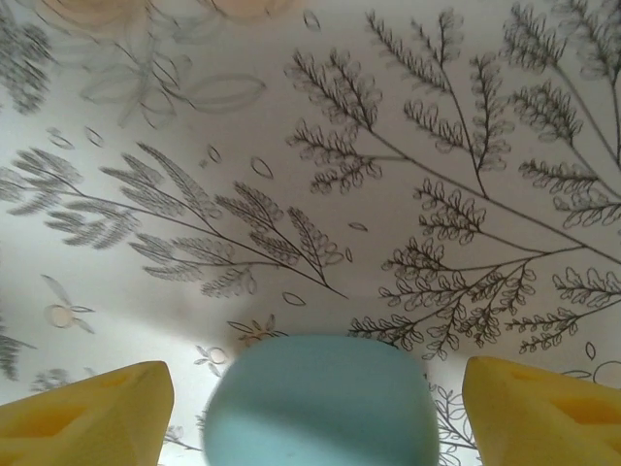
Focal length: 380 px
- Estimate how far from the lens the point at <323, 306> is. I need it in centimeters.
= 10.5
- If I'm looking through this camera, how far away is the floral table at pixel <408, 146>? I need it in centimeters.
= 9.3
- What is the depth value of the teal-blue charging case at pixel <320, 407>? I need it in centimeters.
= 8.5
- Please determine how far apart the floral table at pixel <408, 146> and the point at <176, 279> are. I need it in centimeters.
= 7.4
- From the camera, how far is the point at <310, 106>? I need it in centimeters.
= 9.4
